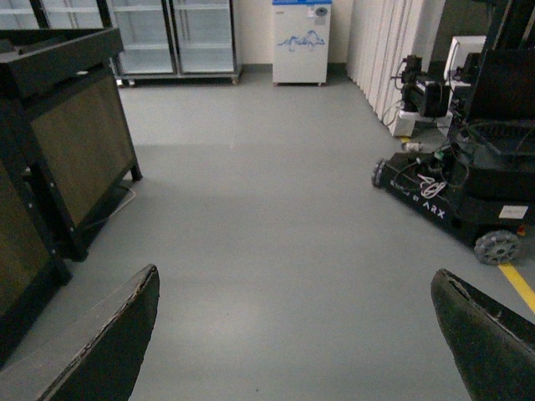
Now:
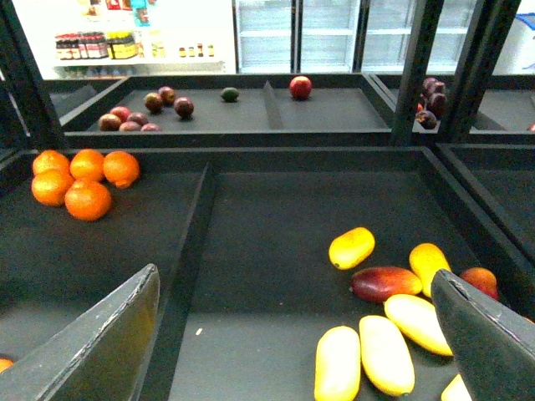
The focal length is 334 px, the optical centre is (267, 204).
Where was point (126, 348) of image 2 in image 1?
on the gripper
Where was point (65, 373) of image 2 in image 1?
on the gripper
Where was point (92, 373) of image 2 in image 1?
on the gripper
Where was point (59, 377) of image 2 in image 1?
on the gripper
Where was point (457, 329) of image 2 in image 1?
on the gripper
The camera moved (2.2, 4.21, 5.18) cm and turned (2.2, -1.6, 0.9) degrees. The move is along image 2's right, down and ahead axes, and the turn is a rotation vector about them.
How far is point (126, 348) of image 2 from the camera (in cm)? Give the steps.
Same point in image 1: it moves with the camera, so can't triangulate
Estimated depth ≈ 8.1 cm
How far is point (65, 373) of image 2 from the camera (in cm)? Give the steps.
Same point in image 1: it moves with the camera, so can't triangulate
Estimated depth ≈ 6.1 cm
